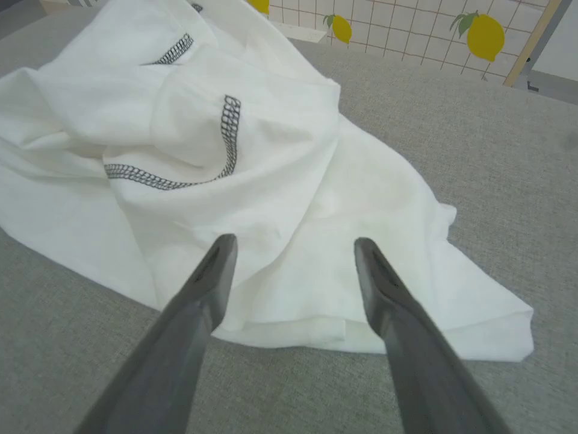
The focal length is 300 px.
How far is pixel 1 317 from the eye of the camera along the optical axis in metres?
0.16

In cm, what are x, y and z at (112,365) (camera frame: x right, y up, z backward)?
(-8.7, -7.4, -14.3)

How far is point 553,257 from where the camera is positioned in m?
0.16

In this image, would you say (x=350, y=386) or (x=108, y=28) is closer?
(x=350, y=386)

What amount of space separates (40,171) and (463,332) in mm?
265

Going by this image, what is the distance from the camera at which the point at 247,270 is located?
134 millimetres

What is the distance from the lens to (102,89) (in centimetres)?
13.5

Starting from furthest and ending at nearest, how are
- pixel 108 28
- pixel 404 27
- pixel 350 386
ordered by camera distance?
pixel 404 27 → pixel 108 28 → pixel 350 386

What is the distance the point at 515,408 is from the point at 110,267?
0.21 m

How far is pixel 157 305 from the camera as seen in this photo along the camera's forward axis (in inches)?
6.09

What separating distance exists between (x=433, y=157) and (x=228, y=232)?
0.512 ft

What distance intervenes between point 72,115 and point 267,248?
0.11 meters

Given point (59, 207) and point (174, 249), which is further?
point (59, 207)

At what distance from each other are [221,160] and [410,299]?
10.8cm

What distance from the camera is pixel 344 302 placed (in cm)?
13.2

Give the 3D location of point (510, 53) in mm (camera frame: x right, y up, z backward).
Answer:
(488, 359, -642)

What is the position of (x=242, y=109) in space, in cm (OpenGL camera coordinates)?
(-2.0, 4.7, -12.8)

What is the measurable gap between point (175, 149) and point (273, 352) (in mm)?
109

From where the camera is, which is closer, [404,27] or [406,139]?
[406,139]

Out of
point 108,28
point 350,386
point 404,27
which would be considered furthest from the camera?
point 404,27

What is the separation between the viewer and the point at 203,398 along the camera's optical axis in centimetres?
13.4

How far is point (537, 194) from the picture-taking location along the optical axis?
19.0 cm

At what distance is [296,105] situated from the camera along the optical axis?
0.14m
